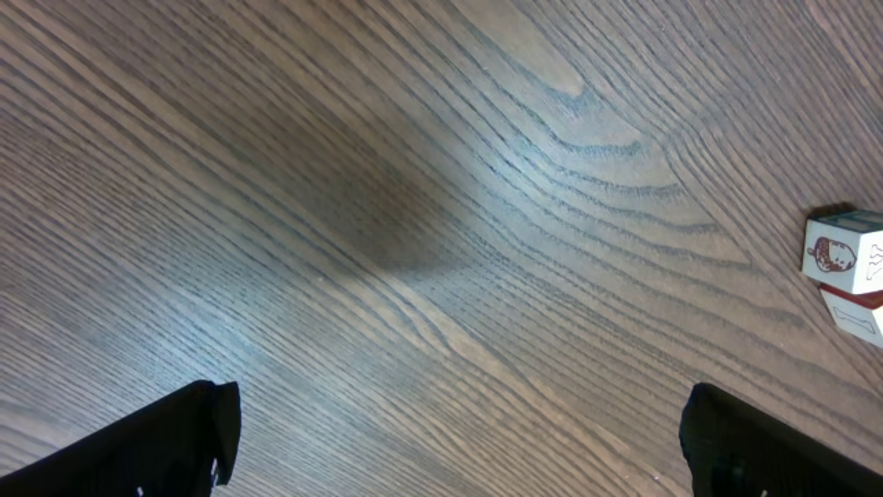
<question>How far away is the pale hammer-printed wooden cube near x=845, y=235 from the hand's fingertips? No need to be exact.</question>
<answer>Around 23 cm</answer>
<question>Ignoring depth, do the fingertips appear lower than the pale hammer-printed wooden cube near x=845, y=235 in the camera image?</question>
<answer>Yes</answer>
